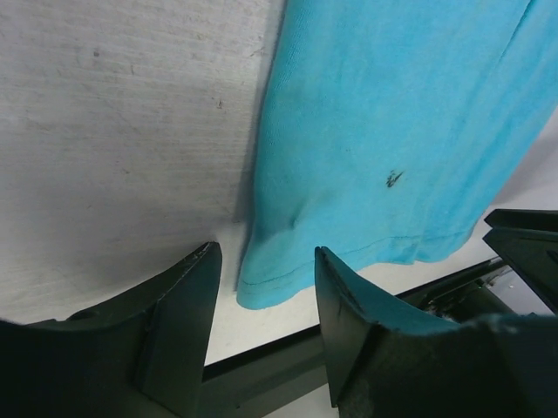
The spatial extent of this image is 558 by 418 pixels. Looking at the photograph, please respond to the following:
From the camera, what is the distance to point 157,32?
0.09 meters

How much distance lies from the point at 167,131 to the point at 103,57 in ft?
0.09

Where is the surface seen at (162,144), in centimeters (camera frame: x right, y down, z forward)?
(-3.6, -2.1, 10.8)

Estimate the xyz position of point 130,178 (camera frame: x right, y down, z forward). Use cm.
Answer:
(-4.7, -1.1, 11.0)

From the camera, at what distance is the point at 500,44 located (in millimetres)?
163

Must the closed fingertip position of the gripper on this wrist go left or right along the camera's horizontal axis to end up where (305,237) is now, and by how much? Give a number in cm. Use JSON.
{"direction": "right", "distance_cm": 2.0}

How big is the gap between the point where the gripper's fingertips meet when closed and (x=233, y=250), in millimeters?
18

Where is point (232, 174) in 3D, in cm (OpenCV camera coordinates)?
(-1.7, -1.5, 13.1)

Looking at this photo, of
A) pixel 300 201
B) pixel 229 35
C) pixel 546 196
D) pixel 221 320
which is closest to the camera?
pixel 229 35

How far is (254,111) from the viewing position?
0.12 m

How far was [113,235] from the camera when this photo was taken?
0.394ft

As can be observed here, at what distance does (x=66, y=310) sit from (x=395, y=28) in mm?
164

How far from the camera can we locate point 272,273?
0.581 ft

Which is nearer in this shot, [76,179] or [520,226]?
[76,179]

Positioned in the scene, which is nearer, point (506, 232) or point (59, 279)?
point (59, 279)

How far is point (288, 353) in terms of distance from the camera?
278mm

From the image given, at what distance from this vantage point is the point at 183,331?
96 mm

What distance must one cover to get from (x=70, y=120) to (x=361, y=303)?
0.09 m

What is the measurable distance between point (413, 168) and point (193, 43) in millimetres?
141

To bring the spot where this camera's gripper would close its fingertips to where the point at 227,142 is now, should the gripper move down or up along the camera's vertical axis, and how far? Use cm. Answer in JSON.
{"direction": "up", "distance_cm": 4.2}

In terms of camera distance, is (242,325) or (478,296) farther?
(478,296)

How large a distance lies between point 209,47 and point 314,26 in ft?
0.12

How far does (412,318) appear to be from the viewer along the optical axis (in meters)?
0.07

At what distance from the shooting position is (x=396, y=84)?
145mm

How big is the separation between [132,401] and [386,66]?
13.8cm

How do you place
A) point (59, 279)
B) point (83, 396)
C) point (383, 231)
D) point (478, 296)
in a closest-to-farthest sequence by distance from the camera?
point (83, 396)
point (59, 279)
point (383, 231)
point (478, 296)

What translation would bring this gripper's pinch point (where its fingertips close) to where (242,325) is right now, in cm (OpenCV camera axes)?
(-1.6, 5.2, 6.3)
